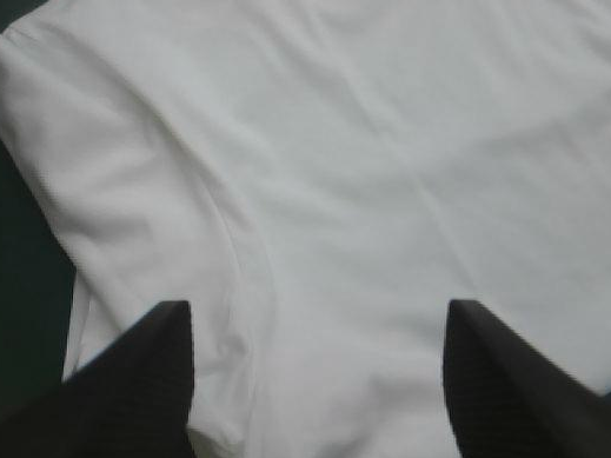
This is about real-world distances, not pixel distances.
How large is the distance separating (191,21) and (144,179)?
0.083 meters

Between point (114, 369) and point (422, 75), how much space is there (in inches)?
10.18

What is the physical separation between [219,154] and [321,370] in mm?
112

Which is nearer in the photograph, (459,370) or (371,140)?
(459,370)

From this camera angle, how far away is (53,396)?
84mm

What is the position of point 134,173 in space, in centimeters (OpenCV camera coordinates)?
(-7.9, -2.6, 27.0)

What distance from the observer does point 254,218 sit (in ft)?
0.925

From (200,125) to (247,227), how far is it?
0.055m

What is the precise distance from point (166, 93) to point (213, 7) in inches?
2.11

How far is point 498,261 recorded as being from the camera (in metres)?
0.294

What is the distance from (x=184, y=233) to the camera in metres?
0.269

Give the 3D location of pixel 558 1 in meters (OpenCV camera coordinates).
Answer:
(0.146, -0.131, 0.328)

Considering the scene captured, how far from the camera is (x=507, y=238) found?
11.76 inches

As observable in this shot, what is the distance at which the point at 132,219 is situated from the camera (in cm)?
26.5

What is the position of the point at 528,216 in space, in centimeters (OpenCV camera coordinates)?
(11.6, -0.7, 30.3)

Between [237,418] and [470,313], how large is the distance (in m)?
0.148

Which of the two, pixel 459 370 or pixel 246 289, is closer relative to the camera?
pixel 459 370

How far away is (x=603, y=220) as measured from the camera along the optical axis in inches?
12.15

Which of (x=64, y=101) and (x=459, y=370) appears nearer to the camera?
(x=459, y=370)

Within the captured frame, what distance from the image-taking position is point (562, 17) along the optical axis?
0.326m

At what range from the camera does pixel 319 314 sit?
0.919 ft
